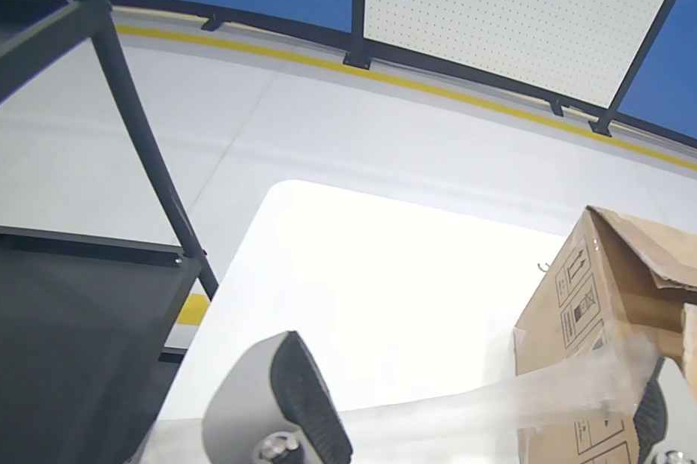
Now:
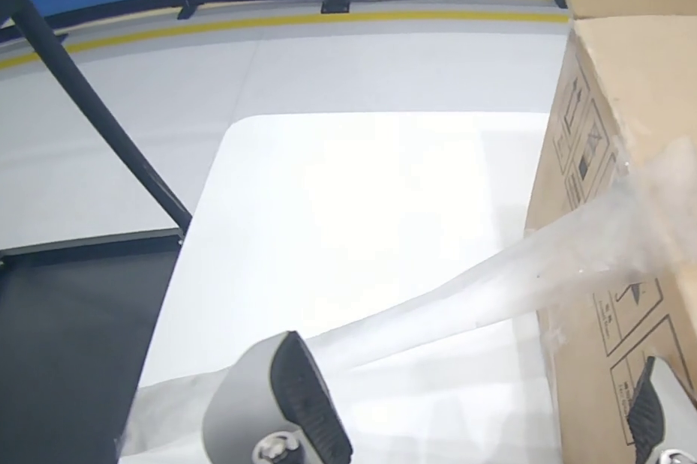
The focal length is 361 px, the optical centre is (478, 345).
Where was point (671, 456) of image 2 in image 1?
on the gripper
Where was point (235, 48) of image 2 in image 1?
[253, 73]
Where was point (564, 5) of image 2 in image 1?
[557, 113]
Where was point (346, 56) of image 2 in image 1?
[358, 109]
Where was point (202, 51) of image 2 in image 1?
[219, 66]
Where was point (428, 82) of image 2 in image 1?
[429, 151]
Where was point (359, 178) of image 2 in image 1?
[385, 259]
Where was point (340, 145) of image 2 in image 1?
[372, 226]
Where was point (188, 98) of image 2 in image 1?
[194, 106]
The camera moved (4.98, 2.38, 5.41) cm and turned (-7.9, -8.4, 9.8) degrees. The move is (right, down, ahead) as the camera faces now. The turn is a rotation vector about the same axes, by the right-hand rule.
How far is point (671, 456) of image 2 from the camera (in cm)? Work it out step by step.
Same point in image 1: it moves with the camera, so can't triangulate
Estimated depth ≈ 8.6 cm
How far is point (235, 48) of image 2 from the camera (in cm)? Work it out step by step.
Same point in image 1: (253, 73)
Lens distortion: too large to triangulate
Estimated depth ≈ 147.5 cm
